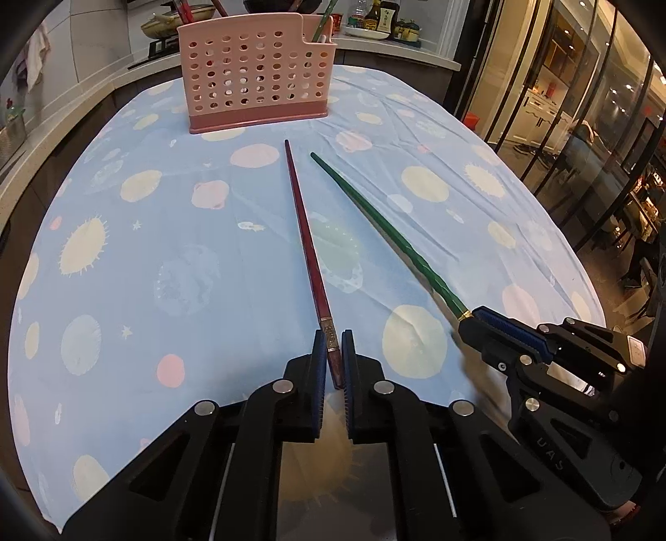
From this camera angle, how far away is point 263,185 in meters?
0.206

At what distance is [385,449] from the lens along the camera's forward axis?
0.109 m

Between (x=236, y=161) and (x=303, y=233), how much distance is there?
118mm

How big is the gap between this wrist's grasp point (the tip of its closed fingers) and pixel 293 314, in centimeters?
3.0

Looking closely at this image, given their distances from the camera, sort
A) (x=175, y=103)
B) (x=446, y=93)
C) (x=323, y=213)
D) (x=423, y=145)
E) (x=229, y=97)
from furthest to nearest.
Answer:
(x=446, y=93)
(x=175, y=103)
(x=423, y=145)
(x=229, y=97)
(x=323, y=213)

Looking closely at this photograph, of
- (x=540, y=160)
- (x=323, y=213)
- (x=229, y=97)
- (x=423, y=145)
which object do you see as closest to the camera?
(x=323, y=213)

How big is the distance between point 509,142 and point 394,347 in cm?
337.0

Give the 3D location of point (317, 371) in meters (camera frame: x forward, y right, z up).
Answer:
(0.093, -0.006, -0.039)

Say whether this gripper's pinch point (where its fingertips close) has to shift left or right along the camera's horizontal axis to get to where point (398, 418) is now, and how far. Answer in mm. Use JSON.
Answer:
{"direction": "right", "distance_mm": 19}

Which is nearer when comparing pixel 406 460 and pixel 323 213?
pixel 406 460

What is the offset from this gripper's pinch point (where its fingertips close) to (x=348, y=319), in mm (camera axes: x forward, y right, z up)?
(19, 9, 6)

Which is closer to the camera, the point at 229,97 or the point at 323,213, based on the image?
the point at 323,213

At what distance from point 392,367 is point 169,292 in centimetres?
14.7

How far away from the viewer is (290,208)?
19.3 cm

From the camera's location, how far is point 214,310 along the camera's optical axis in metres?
0.142

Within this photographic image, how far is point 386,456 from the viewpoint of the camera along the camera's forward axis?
10.7cm

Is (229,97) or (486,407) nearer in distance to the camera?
(486,407)

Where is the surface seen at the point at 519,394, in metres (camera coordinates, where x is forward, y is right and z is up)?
(0.083, 0.084, -0.056)

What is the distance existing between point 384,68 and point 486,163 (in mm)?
747

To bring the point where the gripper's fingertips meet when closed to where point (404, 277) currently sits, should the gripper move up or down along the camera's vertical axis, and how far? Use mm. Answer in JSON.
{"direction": "up", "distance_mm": 30}

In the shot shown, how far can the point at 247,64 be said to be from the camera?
20.4 cm

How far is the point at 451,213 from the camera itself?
21.7 cm

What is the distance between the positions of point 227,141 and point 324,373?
10.37 inches

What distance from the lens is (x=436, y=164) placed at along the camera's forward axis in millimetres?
264

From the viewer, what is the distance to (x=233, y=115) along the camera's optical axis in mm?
255

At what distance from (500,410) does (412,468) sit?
127 millimetres

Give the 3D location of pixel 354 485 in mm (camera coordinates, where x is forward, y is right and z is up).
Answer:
(96, 11, -110)
